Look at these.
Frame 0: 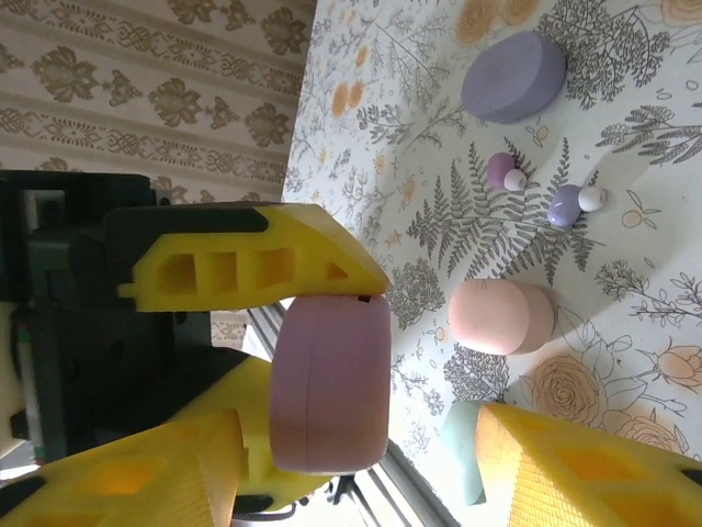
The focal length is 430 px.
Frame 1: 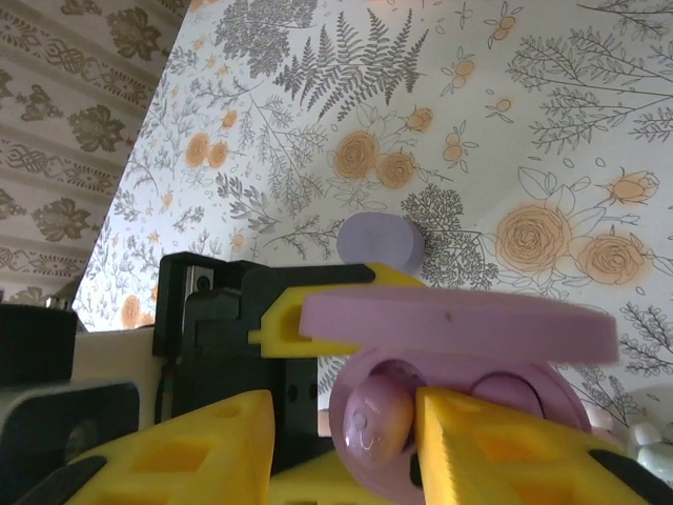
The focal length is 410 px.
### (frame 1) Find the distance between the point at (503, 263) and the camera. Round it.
25 cm.

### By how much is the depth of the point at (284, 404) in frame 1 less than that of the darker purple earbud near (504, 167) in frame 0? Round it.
11 cm.

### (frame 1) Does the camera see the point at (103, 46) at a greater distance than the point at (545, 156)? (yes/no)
Yes.

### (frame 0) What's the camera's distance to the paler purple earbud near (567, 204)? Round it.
21 cm.

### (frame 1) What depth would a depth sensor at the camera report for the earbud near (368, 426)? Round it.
9 cm.

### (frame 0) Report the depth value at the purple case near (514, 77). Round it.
23 cm.

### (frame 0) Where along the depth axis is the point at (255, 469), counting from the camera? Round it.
11 cm.

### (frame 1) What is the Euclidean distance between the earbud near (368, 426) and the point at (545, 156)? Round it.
21 cm.

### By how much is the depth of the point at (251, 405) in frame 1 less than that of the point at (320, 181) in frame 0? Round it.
43 cm.

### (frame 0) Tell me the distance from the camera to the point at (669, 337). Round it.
17 cm.

